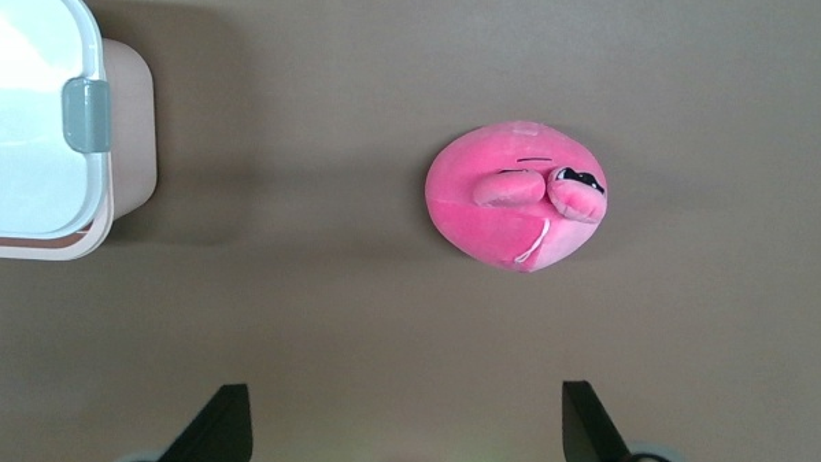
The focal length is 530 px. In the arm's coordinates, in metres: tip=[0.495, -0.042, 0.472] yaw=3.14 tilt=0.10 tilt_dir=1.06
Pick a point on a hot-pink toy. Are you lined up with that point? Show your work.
Hot-pink toy: pixel (516, 191)
Where the gripper would land: (445, 181)
Offset right in the picture ≈ 0.061 m
Offset up in the picture ≈ 0.008 m
Picture right, in the arm's axes = (cos(yaw), sin(yaw)) = (cos(3.14), sin(3.14)) = (-1.000, 0.002)
Picture up, in the arm's axes = (-sin(yaw), cos(yaw)) = (-0.002, -1.000)
Move = offset right × picture right + offset up × picture up = 0.061 × (-1.000, 0.002) + 0.008 × (-0.002, -1.000) = (-0.061, -0.008) m
Target = tip + move = (0.495, -0.042) + (-0.061, -0.008) = (0.434, -0.050) m
Distance to move = √((-0.061)² + (-0.008)²) = 0.062 m
Lined up (within 0.02 m)? 0.062 ≥ 0.02, so no
